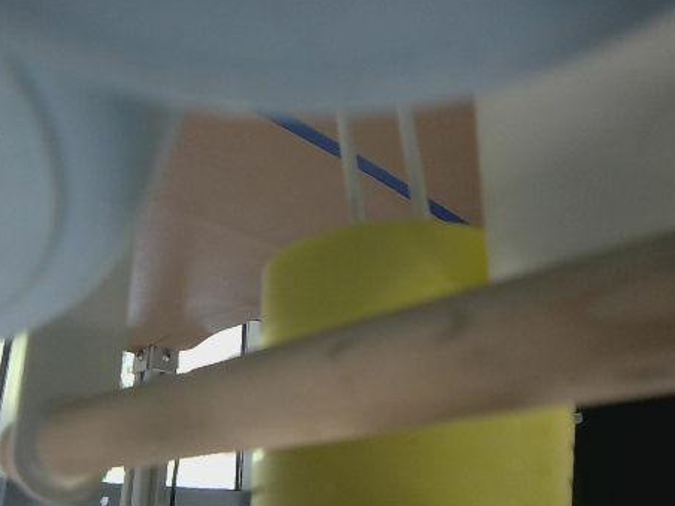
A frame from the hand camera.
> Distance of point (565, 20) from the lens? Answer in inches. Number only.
2.3
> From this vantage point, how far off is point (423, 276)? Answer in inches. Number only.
4.5
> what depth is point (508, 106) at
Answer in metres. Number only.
0.087
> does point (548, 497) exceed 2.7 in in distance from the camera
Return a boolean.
true
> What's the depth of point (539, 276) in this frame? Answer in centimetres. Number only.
6.4
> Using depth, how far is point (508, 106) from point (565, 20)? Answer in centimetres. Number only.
2.9
